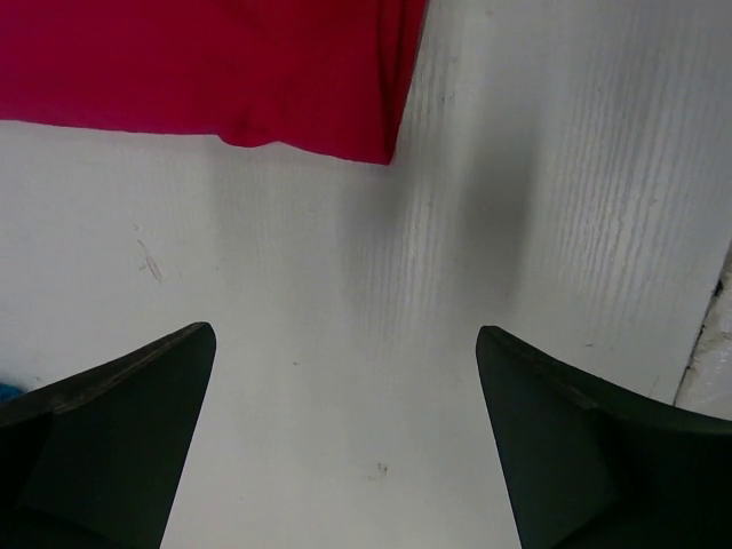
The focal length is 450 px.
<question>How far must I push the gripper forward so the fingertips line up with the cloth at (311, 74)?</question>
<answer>roughly 4.4 in</answer>
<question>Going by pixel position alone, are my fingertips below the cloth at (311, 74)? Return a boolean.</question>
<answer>true</answer>
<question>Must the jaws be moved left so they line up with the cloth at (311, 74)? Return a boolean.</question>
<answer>true</answer>
